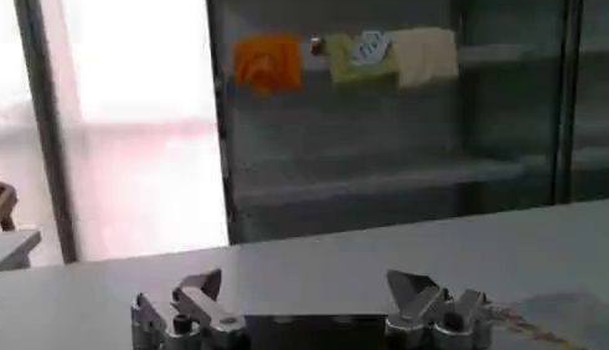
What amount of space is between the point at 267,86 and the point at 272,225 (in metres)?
0.618

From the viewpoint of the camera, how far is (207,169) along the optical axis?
1683mm

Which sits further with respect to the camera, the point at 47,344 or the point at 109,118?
the point at 109,118

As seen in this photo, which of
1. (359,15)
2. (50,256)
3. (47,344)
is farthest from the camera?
(50,256)

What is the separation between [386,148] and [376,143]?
0.046m

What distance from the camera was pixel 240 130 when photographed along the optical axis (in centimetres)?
148.3

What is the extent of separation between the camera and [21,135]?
1579mm

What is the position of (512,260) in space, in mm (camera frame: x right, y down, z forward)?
(257, 105, 519)

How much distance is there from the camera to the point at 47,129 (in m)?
1.564

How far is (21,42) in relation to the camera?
1500 millimetres

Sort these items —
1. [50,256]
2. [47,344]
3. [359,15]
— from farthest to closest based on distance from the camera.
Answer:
[50,256]
[359,15]
[47,344]

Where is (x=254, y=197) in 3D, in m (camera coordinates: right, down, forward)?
(-0.143, 0.065, 1.157)

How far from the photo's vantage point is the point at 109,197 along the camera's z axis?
5.440 feet

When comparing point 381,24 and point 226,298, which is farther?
point 381,24

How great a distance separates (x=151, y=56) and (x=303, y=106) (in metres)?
0.632

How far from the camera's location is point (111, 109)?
1.595m

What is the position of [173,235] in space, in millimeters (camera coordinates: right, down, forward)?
(-563, 256, 1714)

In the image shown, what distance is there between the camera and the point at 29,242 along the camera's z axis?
689 mm

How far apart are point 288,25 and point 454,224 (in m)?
1.069

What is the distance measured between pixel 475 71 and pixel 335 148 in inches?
22.59

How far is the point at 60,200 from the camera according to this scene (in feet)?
5.310

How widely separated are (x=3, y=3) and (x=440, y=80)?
1.606 meters

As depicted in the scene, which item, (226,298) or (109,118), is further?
(109,118)
